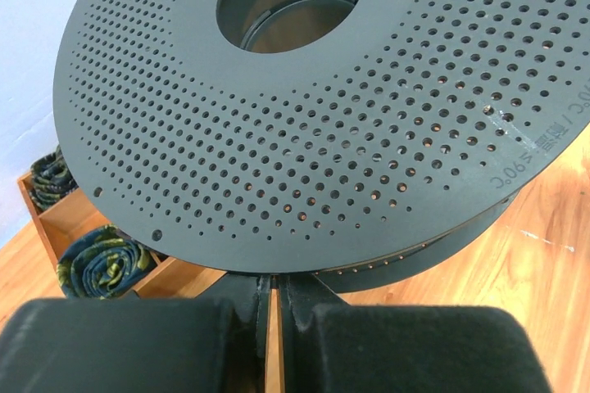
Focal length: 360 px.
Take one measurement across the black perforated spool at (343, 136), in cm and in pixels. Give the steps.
Real size: about 15.6 cm
Edges: (59, 136), (575, 136)
Size in pixels = 575 - 59 = 516 px
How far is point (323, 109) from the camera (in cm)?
10.0
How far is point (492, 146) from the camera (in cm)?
8.4
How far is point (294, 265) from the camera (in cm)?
8.9
